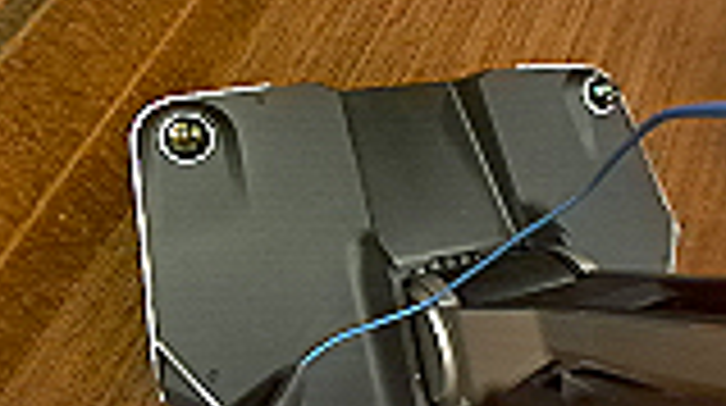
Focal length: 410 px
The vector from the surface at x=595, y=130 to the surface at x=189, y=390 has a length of 582 mm.
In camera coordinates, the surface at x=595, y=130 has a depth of 569 mm.
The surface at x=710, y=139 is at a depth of 1018 mm.
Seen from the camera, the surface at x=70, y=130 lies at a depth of 649 mm.
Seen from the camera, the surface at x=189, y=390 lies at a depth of 380 mm.
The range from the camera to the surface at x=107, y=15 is 681 mm.
